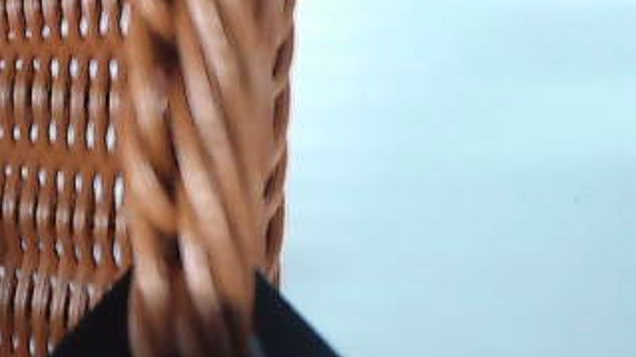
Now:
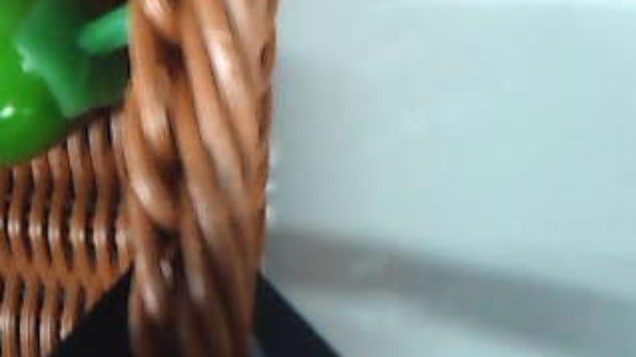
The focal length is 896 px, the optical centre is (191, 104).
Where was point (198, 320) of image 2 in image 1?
moved
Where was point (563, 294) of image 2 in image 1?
hidden
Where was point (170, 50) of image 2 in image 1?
moved
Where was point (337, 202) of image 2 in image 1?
hidden
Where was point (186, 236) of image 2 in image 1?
moved
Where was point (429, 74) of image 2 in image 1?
hidden
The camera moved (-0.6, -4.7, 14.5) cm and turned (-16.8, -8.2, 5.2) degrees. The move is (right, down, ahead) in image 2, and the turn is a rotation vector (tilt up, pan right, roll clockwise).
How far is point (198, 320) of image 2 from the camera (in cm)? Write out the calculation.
In image 1: it moved, so can't triangulate
Depth by eye ~ 9.8 cm
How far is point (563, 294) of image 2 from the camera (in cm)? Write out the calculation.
In image 1: hidden, so can't triangulate
Depth by eye ~ 14.8 cm
